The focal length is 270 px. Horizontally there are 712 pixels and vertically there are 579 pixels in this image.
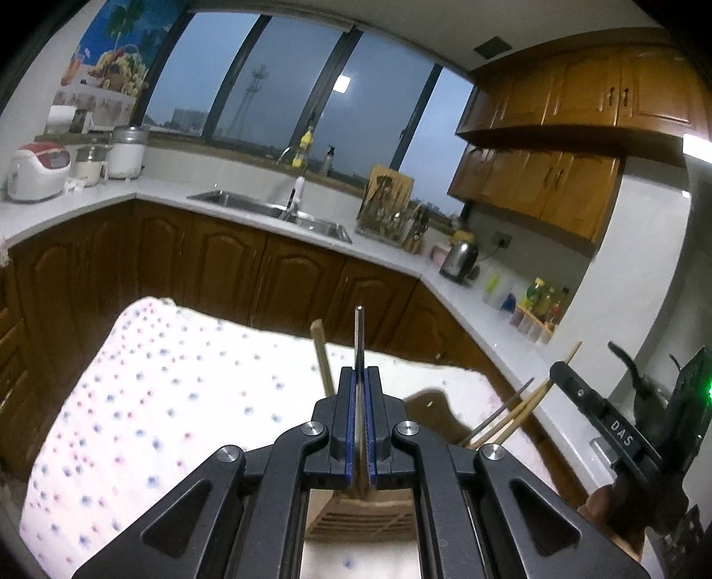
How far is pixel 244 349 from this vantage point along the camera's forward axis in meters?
0.464

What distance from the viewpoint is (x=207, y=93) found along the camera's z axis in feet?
4.036

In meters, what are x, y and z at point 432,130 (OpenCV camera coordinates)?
(0.580, -1.278, 1.790)

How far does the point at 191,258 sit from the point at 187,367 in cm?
102.8

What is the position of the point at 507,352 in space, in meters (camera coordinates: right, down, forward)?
(0.479, 0.170, 0.785)

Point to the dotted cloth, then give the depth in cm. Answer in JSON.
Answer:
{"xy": [155, 400], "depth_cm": 29.1}

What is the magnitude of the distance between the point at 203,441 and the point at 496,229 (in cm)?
187.8

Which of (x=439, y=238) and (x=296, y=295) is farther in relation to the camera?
(x=439, y=238)

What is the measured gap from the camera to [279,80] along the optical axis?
1348 millimetres

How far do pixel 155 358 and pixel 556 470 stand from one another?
80.4cm

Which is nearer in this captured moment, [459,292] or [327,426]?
[327,426]

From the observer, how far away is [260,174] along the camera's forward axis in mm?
1591

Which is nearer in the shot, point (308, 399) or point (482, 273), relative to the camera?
point (308, 399)

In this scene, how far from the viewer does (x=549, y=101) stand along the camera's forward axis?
81.0 cm

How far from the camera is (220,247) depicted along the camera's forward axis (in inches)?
47.10

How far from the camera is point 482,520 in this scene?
50 mm

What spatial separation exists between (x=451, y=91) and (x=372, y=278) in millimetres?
1664

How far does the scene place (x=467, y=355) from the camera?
91.1cm
